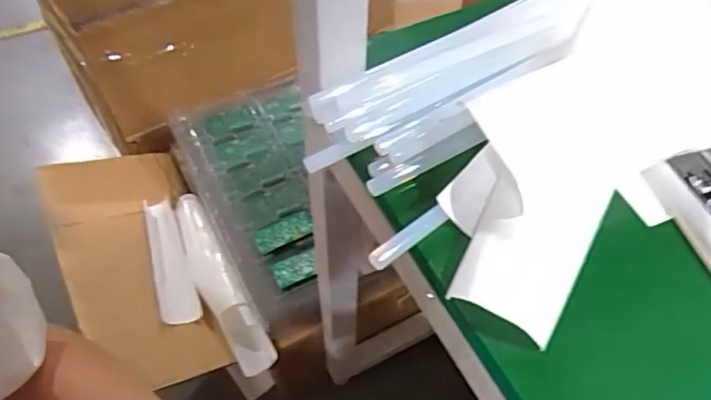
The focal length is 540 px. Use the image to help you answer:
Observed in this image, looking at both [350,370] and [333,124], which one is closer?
[333,124]

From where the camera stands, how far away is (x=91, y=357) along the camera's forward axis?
0.353m

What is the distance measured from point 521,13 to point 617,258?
21.6 cm

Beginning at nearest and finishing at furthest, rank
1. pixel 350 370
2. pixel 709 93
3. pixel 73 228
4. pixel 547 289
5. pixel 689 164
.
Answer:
pixel 547 289 < pixel 689 164 < pixel 709 93 < pixel 73 228 < pixel 350 370

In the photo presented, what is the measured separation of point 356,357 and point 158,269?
0.390 metres

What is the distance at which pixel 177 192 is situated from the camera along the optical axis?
39.50 inches

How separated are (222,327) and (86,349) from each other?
1.571 feet

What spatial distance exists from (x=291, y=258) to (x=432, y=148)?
51.8 centimetres

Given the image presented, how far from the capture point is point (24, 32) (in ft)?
5.067

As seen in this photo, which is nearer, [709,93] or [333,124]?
[333,124]

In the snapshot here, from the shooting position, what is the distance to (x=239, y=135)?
1.004 m

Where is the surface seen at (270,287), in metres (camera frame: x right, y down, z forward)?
(-0.129, 0.132, 0.819)

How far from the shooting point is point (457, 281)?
0.305 metres

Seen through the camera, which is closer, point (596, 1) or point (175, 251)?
point (596, 1)

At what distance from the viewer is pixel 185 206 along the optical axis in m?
0.938

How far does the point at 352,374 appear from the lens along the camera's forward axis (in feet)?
3.357

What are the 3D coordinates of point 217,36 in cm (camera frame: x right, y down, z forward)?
(-28.6, -33.9, 112.7)

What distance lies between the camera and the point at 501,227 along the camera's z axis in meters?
0.311

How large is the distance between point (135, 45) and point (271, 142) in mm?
290

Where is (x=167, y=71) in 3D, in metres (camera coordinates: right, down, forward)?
(-0.417, -0.285, 1.205)

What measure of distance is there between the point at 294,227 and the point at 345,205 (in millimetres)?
310

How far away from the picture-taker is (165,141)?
3.515 ft

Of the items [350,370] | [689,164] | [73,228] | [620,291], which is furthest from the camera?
[350,370]
